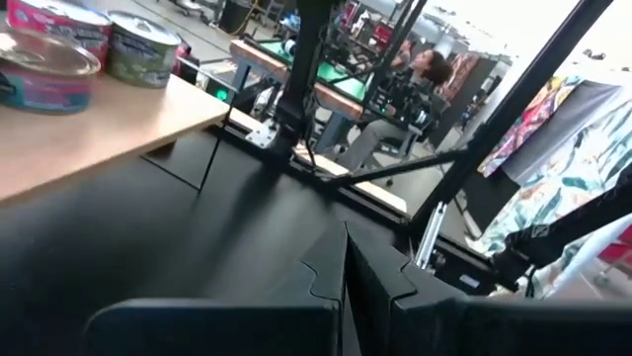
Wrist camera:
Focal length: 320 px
[request] Does the camera see pixel (583,183) at a greater distance than pixel (362,311)? Answer yes or no.
[reply] yes
[request] does pixel (130,213) sit closer to the lens than pixel (434,287) does
Answer yes or no.
[reply] no
[request] Distance of pixel (268,262) relative to pixel (362,311)?
[reply] 412 millimetres
[request] What's the z-distance of pixel (555,316) from the camera?
[reply] 34 millimetres
[request] What is the distance between pixel (555,316) and pixel (130,213), measured point to point?
[reply] 484 millimetres
[request] Guess how far pixel (268,262) is from the lens.
[reply] 473 millimetres
